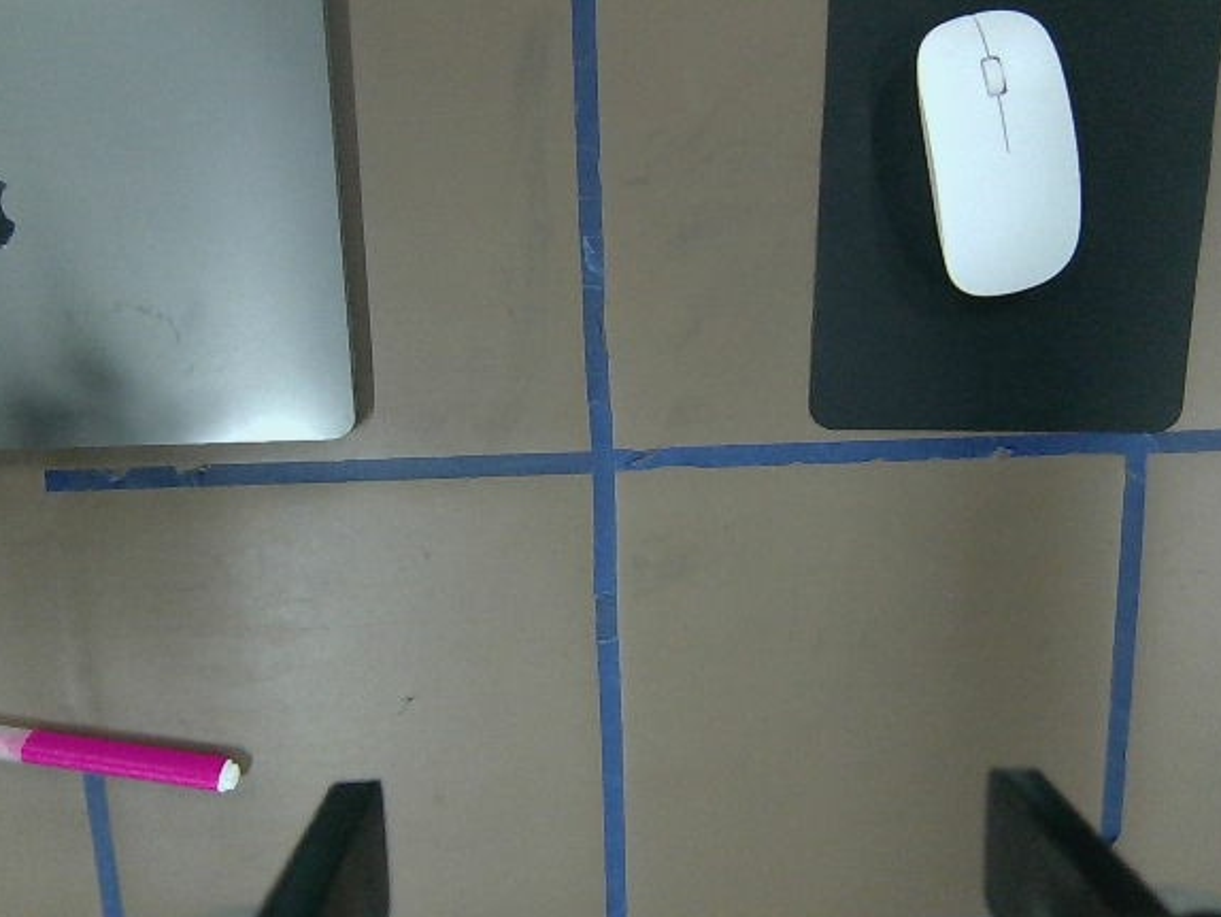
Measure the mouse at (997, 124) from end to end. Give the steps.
True size ≈ 11.2 cm
Opposite edges: (981, 14), (1022, 289)
Size in pixels = sqrt((1022 - 981)^2 + (289 - 14)^2) = 278 px
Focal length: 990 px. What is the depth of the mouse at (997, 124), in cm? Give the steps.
Distance from the camera = focal length * true size / size in pixels = 990 * 11.2 / 278 = 39.9 cm
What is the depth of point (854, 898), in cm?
48.0
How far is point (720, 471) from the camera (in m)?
0.442
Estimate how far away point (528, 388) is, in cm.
43.5
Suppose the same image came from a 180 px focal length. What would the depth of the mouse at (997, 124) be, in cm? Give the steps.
Distance from the camera = focal length * true size / size in pixels = 180 * 11.2 / 278 = 7.3 cm
